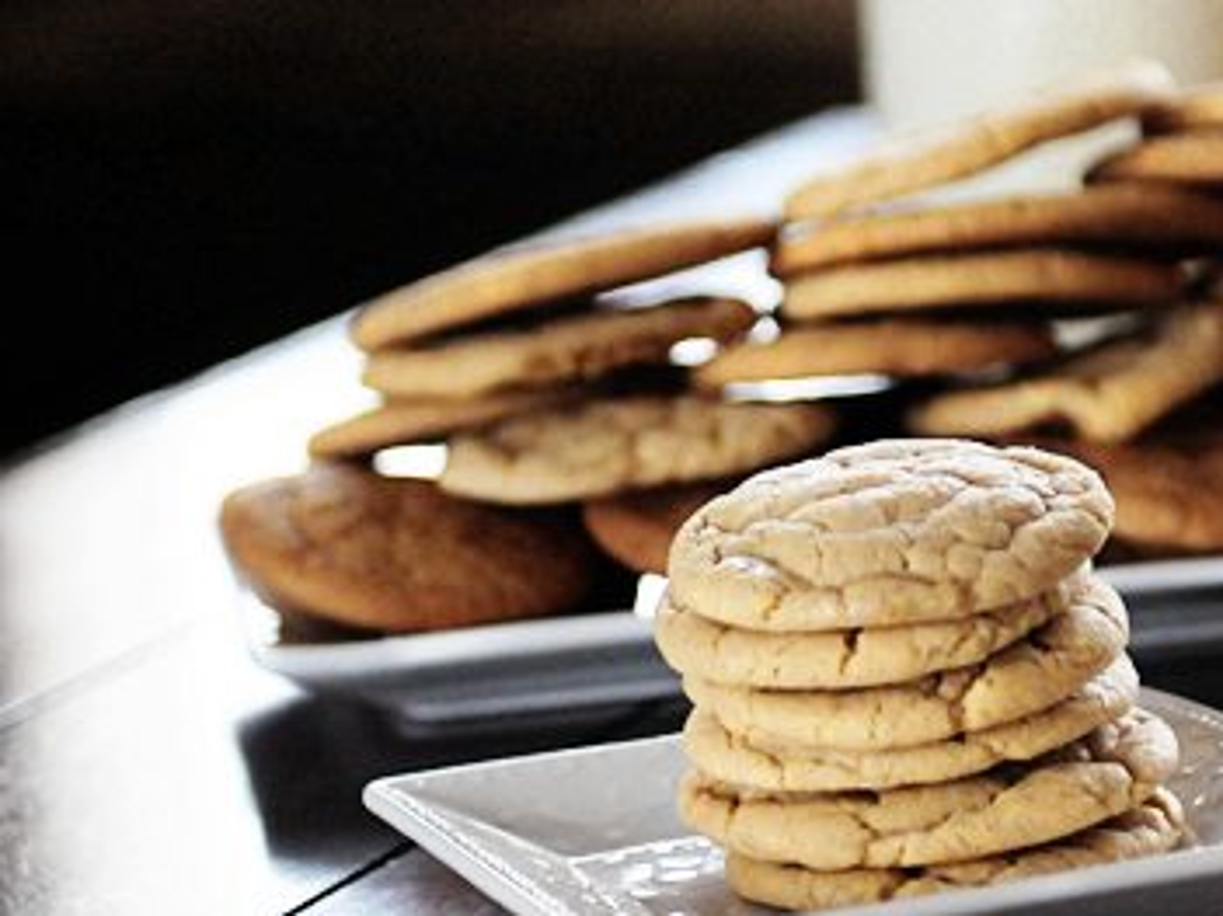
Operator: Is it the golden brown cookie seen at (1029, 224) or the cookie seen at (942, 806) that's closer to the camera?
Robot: The cookie, it seems.
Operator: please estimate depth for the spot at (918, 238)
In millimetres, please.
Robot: Close to 1119 millimetres.
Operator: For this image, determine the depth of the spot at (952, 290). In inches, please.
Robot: Approximately 43.8 inches.
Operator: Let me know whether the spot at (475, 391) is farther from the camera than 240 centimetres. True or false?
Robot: False
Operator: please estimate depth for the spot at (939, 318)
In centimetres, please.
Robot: 112.6 centimetres.
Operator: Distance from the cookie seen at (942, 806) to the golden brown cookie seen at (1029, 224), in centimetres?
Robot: Straight line: 21.5 centimetres.
